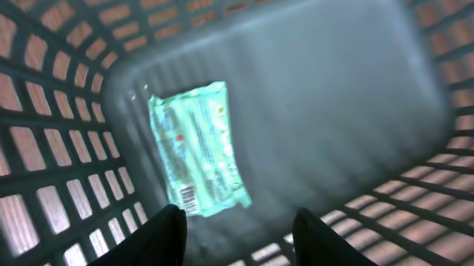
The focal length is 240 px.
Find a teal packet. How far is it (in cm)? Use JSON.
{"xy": [206, 189], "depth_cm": 23.2}
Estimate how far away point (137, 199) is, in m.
0.222
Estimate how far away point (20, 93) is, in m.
0.139
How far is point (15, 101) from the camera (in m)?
0.135
